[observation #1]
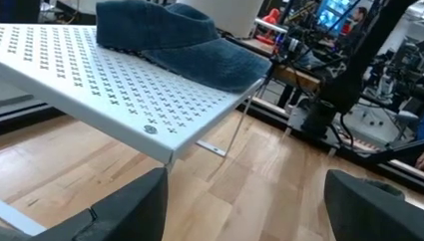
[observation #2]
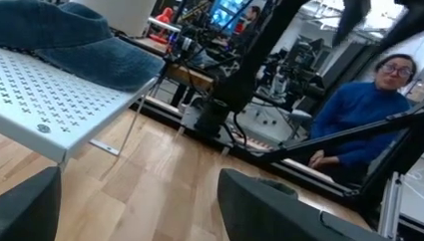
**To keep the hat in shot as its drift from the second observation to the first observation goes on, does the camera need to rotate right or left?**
right

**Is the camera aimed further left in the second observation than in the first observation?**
no

